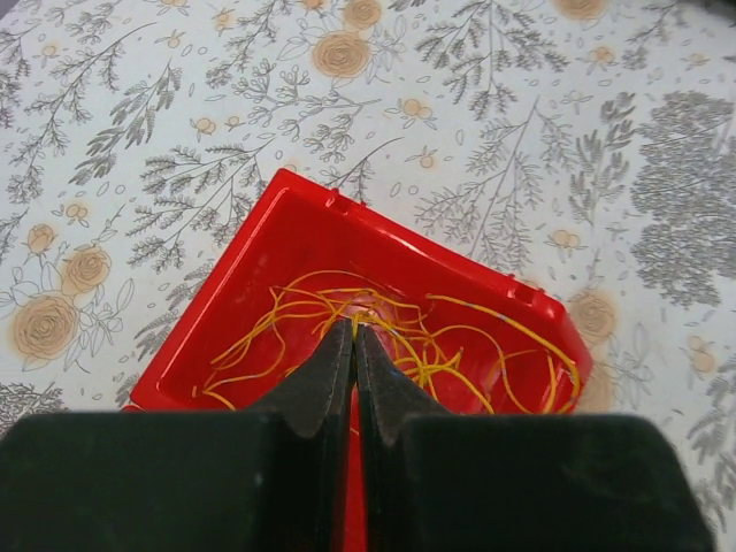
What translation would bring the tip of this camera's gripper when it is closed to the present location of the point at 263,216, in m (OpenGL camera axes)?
(-0.041, 0.046, -0.052)

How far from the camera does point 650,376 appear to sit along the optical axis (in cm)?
25.8

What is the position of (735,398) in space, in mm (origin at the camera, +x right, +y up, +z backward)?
(215, -68, -255)

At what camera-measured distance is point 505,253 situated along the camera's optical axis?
0.278 m

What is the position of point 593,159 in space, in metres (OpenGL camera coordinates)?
(0.155, 0.080, -0.295)

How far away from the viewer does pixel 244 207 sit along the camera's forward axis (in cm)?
28.7

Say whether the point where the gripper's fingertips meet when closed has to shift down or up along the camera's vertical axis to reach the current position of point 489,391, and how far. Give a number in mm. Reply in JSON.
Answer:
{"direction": "down", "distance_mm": 44}

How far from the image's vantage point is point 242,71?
0.314 metres

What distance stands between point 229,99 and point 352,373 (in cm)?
26.4

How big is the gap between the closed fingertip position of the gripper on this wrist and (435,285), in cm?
7.6

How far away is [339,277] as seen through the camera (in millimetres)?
270

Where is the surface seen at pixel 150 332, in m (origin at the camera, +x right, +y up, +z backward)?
(-0.124, -0.031, -0.267)

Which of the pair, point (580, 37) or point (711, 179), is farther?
point (580, 37)

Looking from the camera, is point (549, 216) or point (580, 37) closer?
point (549, 216)

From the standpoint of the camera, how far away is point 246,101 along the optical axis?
308 mm

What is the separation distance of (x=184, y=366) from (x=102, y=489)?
0.169 metres

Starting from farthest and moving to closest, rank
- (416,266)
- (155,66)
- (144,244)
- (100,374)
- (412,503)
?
(155,66) > (144,244) > (100,374) > (416,266) > (412,503)

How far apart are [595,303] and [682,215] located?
8.5 cm

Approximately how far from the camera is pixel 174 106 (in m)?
0.308

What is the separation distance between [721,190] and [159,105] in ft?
1.239

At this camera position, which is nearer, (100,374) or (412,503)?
(412,503)

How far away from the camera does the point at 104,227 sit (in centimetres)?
28.5

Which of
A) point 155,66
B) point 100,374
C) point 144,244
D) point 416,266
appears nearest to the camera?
point 416,266

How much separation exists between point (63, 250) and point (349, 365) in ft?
0.840

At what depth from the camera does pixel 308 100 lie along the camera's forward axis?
0.308 meters

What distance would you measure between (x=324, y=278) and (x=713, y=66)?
0.311m

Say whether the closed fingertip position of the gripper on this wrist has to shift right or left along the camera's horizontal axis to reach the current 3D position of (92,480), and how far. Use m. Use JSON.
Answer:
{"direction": "left", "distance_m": 0.017}
